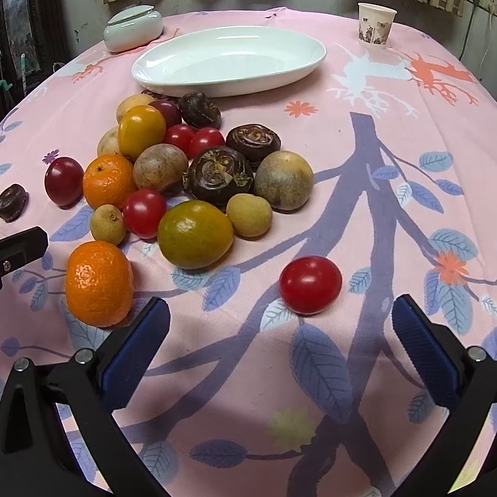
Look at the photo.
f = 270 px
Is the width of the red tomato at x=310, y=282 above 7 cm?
No
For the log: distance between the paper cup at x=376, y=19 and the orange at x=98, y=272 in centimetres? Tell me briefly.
Roughly 51.9 cm in a straight line.
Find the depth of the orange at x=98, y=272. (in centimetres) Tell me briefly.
Roughly 10.7 cm from the viewpoint.
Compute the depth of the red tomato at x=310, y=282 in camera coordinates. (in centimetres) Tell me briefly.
It's about 12.5 cm away.
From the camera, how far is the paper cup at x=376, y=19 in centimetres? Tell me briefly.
It's about 35.0 cm away.
